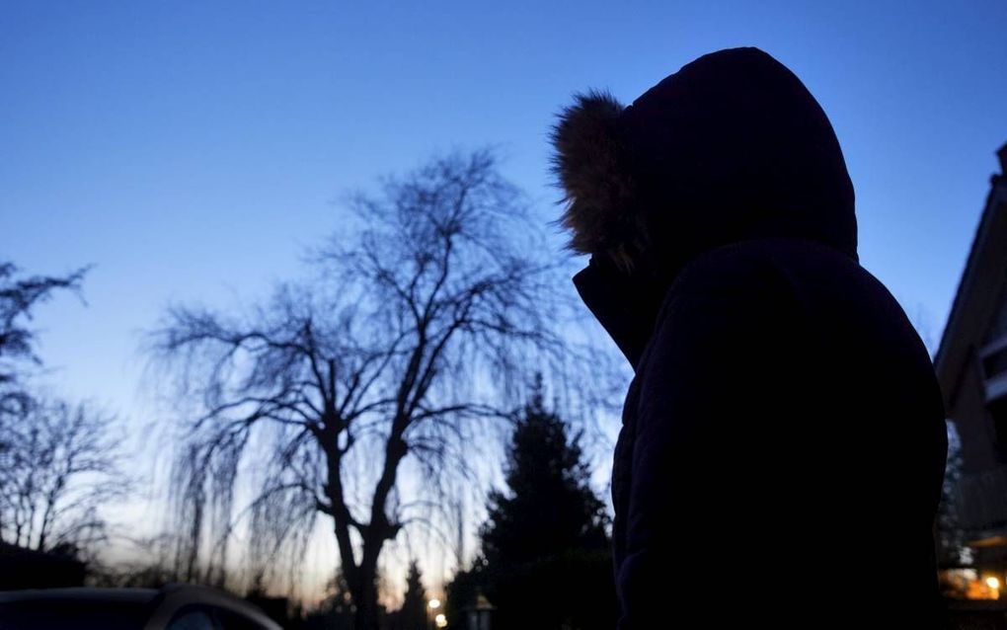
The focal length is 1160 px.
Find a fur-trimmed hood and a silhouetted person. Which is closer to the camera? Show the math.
Fur-trimmed hood: at (695, 179), depth ≈ 151.5 cm
Silhouetted person: at (751, 358), depth ≈ 129.9 cm
Depths: 129.9 < 151.5
Answer: silhouetted person
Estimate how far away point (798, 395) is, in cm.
129.3
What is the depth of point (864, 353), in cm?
133.1
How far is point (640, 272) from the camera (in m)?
1.58
